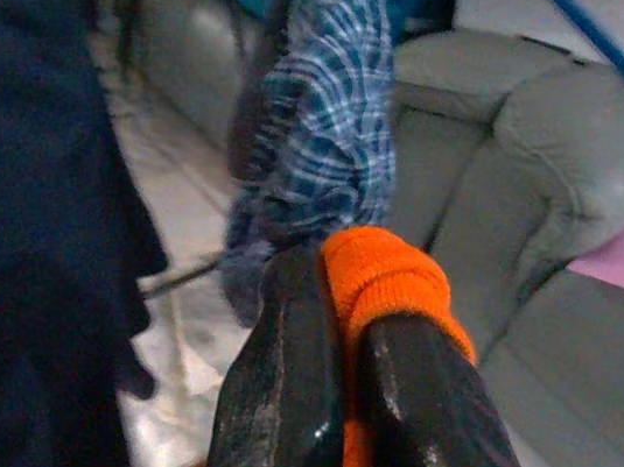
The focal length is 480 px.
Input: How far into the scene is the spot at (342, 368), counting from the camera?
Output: 6.7 cm
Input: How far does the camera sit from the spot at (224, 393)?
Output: 6.6 cm
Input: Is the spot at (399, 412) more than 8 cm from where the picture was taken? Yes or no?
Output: No
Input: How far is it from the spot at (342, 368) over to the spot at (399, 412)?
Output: 1.2 cm
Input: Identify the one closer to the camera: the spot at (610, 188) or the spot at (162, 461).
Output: The spot at (610, 188)
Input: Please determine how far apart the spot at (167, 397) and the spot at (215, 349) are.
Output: 12.0 cm
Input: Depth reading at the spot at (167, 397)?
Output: 79.0 cm
